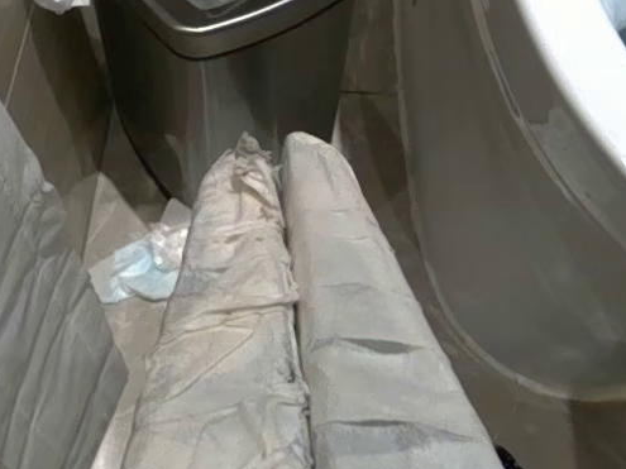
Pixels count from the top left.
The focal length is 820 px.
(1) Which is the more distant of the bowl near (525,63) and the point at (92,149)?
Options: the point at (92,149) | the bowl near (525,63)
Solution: the point at (92,149)
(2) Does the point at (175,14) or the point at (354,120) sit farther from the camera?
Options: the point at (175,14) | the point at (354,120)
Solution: the point at (354,120)
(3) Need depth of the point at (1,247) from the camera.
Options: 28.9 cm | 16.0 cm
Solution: 28.9 cm
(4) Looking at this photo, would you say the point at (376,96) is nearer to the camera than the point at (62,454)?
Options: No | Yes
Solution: No
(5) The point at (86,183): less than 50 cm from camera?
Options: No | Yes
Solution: No
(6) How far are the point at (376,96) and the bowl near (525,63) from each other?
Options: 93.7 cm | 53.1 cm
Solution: 53.1 cm
